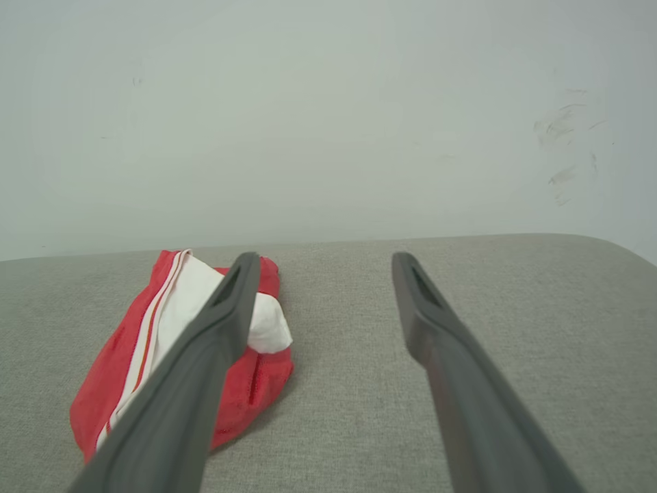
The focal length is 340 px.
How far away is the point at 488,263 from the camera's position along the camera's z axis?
39.2cm

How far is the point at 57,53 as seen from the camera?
578mm

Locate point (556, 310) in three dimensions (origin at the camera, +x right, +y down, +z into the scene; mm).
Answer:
(211, 59, 308)

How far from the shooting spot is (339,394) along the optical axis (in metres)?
0.24

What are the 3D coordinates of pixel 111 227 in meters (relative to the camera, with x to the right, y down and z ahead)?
(-0.489, -0.043, 0.735)

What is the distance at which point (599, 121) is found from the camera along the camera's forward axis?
1.812 feet

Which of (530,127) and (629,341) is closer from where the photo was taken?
(629,341)

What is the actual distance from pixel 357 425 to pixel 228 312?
0.18 meters

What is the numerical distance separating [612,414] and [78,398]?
0.35m

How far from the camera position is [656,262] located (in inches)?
25.99

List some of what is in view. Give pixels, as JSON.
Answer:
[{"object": "garment", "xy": [159, 357]}]

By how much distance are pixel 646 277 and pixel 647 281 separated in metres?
0.01

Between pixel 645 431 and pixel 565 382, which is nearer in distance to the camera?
pixel 645 431

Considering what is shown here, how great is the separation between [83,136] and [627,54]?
978 millimetres

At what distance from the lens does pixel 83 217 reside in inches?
28.76

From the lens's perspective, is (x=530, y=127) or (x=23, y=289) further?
(x=530, y=127)

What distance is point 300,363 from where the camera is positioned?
0.27 m

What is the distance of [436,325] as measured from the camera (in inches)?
3.08
